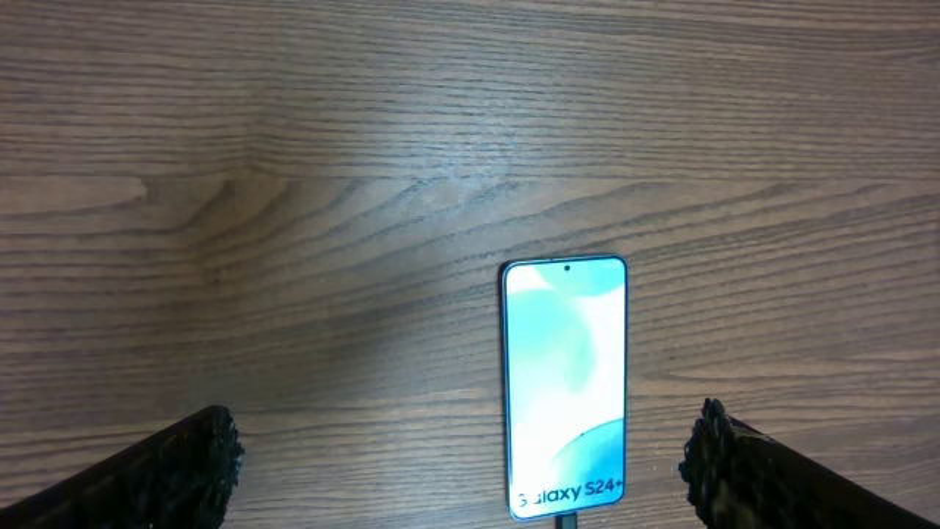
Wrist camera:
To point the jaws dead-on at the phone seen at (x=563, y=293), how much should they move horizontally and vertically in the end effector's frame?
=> 52 mm right, 61 mm down
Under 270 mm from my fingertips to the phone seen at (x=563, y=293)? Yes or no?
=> Yes
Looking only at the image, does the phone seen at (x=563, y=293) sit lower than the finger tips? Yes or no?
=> No
